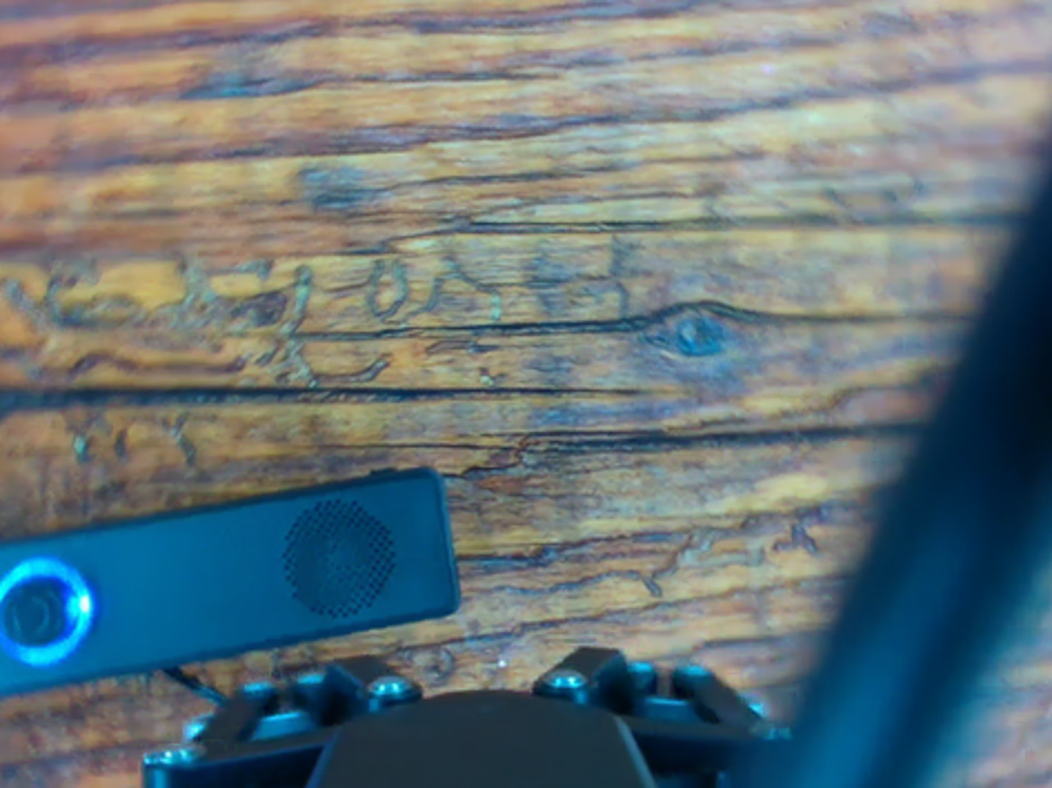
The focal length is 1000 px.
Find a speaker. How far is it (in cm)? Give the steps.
Pixel: (161, 593)
Endpoints: (89, 528), (114, 673)
Size in the image = √((114 − 89)² + (673 − 528)²) = 147 px
Real size ≈ 5.7 cm
Distance = focal length × real size ÷ size in the image = 1000 × 5.7 ÷ 147 = 38.8 cm
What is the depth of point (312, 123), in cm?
44.4
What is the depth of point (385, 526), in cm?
39.2
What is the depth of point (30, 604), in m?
0.38
